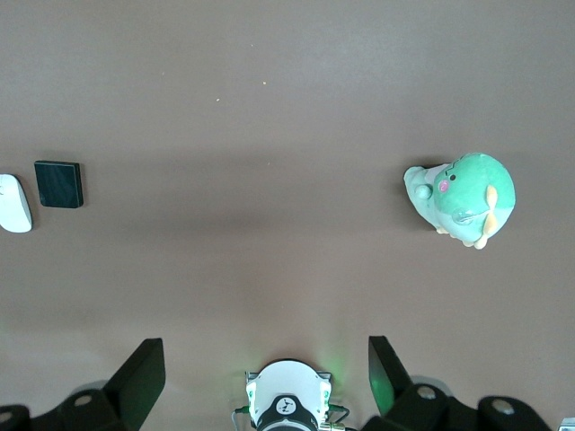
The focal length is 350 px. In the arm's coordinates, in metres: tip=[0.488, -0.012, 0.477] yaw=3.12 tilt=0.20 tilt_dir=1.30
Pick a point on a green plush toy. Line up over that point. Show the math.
Green plush toy: pixel (464, 197)
Where the gripper would land: (293, 167)
Offset right in the picture ≈ 0.229 m
Offset up in the picture ≈ -0.011 m
Picture right, in the arm's axes = (cos(yaw), sin(yaw)) = (cos(3.12), sin(3.12)) = (-1.000, 0.022)
Picture up, in the arm's axes = (-sin(yaw), cos(yaw)) = (-0.022, -1.000)
Move = offset right × picture right + offset up × picture up = 0.229 × (-1.000, 0.022) + (-0.011) × (-0.022, -1.000) = (-0.229, 0.016) m
Target = tip + move = (0.488, -0.012) + (-0.229, 0.016) = (0.259, 0.004) m
Length of the move = √((-0.229)² + 0.016²) = 0.230 m
Lined up before moving (within 0.02 m)? 0.230 ≥ 0.02, so no
